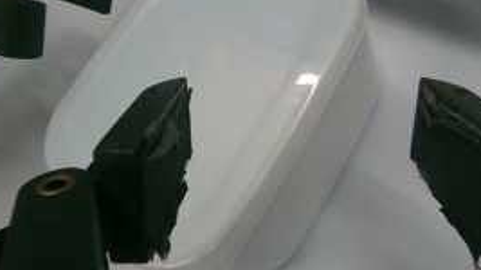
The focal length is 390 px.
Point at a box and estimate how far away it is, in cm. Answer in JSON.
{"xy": [231, 94], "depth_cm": 13.6}
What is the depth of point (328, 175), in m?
0.17
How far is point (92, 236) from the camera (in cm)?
5.4
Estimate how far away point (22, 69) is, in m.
0.33
